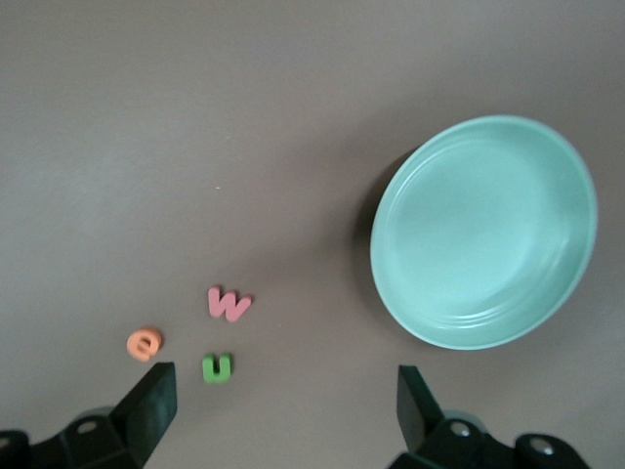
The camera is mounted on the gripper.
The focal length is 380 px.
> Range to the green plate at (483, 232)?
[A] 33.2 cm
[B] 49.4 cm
[A]
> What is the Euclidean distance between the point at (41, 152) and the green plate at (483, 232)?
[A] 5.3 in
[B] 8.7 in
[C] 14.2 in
[C]
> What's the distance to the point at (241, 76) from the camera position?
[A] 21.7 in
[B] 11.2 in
[B]
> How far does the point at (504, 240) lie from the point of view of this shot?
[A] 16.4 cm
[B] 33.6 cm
[B]
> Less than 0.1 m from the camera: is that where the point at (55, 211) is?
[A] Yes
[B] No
[B]
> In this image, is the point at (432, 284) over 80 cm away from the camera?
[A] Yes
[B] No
[B]
